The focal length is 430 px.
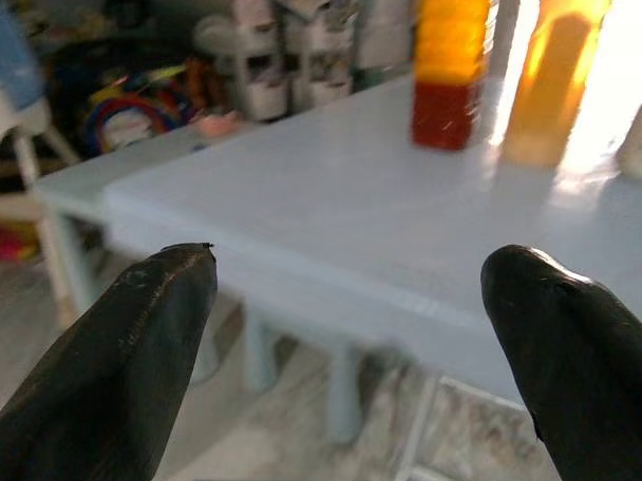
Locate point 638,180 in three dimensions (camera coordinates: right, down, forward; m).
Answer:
(0.252, -0.047, 0.338)

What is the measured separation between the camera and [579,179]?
348 millimetres

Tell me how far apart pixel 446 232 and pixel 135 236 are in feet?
0.690

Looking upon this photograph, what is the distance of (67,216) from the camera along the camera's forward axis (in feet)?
3.439

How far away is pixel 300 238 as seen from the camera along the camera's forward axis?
264 millimetres

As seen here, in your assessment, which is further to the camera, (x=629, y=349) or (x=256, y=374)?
(x=256, y=374)

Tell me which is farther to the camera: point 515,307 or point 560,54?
point 560,54

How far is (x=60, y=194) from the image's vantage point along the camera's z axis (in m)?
0.986

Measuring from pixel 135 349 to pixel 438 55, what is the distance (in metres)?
0.377

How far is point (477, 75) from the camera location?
14.78 inches

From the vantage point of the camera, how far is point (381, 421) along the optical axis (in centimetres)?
98.7

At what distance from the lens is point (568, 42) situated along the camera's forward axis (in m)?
0.321

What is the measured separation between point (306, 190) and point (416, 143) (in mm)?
143

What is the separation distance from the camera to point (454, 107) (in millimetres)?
385

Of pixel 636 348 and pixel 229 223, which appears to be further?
pixel 229 223

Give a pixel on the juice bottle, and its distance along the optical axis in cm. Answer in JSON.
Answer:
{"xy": [449, 63], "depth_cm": 36.9}

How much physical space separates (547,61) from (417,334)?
0.258 m

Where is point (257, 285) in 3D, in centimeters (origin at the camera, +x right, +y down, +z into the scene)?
(-3.7, 2.6, 25.3)
